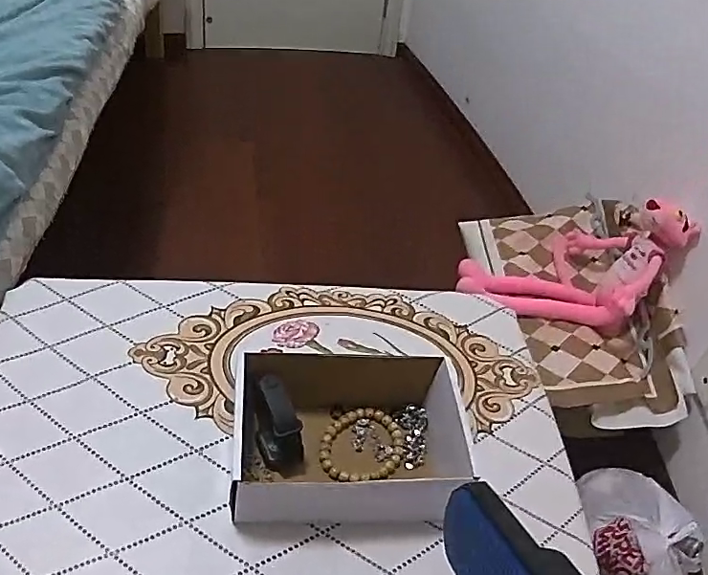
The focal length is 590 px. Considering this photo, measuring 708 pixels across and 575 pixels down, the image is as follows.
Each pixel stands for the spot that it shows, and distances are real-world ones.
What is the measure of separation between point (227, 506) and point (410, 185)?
141.1 cm

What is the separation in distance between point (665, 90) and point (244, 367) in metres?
0.999

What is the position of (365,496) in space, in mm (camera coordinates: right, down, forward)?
(14, 151, 412)

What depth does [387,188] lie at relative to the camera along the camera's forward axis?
168.9 cm

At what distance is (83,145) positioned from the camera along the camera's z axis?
89.0cm

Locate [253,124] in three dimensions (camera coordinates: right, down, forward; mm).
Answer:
(-316, -538, 1871)

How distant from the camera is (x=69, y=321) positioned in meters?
0.546

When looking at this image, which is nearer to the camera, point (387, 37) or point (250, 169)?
point (250, 169)

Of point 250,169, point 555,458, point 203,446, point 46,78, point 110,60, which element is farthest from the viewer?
point 250,169

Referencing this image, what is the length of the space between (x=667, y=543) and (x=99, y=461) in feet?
2.716

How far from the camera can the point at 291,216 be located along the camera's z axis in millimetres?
1509

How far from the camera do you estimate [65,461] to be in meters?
0.431

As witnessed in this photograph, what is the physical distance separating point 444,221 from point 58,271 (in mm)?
1012

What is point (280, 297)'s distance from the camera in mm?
627

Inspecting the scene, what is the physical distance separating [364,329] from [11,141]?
18.94 inches

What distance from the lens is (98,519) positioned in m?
0.401

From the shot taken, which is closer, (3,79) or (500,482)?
(500,482)

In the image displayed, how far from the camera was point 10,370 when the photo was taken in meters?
0.483

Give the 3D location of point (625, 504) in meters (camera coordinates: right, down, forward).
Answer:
(0.473, 0.342, 0.863)

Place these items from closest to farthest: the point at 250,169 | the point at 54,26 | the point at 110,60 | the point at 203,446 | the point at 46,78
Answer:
the point at 203,446, the point at 46,78, the point at 54,26, the point at 110,60, the point at 250,169

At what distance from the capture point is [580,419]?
950mm

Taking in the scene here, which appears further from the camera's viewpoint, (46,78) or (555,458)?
(46,78)

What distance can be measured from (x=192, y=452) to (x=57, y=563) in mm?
148
